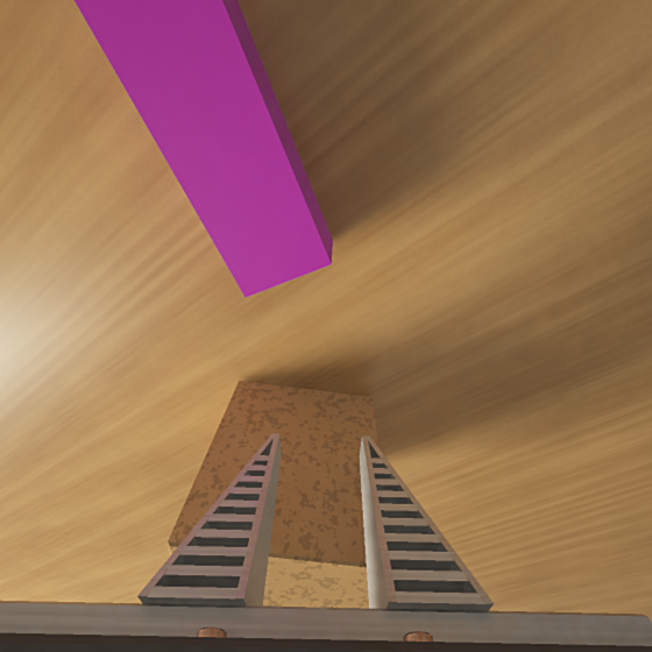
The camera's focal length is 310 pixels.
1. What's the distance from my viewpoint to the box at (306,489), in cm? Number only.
11.5
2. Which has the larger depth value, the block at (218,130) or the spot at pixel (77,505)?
spot at pixel (77,505)
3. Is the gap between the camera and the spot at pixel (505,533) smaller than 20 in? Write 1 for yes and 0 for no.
1
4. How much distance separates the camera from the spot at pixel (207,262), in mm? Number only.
133
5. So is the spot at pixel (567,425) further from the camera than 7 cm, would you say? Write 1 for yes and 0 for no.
1
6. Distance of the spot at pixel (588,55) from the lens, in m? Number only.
0.096
